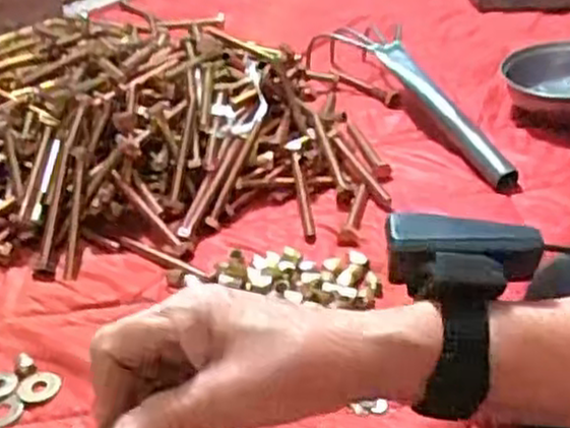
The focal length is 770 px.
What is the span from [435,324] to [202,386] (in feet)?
0.336

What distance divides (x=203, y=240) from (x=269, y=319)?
291mm

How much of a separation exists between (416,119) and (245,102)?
0.172m

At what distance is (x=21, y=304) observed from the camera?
1.847 feet

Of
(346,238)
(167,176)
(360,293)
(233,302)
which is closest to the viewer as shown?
(233,302)

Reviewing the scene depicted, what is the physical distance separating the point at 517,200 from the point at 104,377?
0.426 metres

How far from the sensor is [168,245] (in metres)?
0.608

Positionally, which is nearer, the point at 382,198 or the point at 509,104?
the point at 382,198

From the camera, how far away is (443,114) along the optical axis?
726mm

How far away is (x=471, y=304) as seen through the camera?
339 millimetres

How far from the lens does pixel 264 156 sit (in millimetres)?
660

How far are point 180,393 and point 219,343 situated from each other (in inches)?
1.03

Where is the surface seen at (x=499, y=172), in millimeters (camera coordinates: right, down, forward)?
(186, -36, 658)

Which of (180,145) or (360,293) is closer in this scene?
(360,293)

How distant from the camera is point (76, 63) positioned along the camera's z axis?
0.731 metres

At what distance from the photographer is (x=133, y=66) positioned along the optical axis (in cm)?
72.5

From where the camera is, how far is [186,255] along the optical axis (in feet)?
1.957

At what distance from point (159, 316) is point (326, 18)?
0.757m

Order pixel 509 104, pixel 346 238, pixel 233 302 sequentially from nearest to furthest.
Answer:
1. pixel 233 302
2. pixel 346 238
3. pixel 509 104

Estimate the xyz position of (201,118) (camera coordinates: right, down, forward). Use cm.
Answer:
(-7.1, -8.2, 65.9)

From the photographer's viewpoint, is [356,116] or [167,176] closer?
[167,176]

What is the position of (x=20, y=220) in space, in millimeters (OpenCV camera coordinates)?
(-206, 4, 605)

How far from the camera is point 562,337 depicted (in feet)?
1.097
